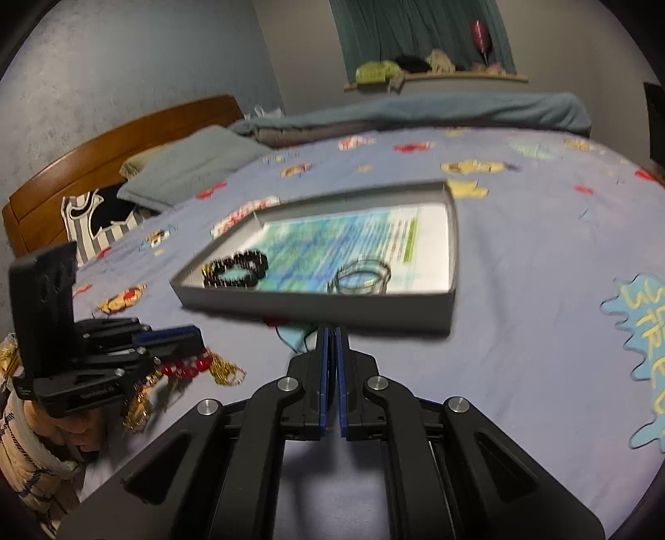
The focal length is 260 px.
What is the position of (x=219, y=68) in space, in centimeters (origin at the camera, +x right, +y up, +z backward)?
(-85.8, 159.8, -137.7)

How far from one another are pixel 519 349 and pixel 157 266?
1.745ft

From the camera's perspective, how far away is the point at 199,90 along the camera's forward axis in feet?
4.241

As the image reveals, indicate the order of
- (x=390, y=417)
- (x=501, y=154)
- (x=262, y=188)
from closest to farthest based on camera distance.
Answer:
1. (x=390, y=417)
2. (x=501, y=154)
3. (x=262, y=188)

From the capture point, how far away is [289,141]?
115.2 cm

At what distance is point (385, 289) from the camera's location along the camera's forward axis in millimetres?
196

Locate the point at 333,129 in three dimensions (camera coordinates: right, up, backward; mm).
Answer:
(20, 659, -1045)

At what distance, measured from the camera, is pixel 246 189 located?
2.216 feet

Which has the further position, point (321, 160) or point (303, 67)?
point (303, 67)

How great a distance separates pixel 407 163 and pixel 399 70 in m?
1.819

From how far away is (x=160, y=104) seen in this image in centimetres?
107.3

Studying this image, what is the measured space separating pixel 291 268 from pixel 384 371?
0.162 meters

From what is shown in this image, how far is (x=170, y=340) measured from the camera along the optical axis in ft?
0.521

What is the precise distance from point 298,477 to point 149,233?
76.0 centimetres

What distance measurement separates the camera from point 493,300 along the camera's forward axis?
0.497 feet

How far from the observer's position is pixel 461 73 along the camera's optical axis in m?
1.390

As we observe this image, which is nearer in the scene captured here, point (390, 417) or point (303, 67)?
point (390, 417)
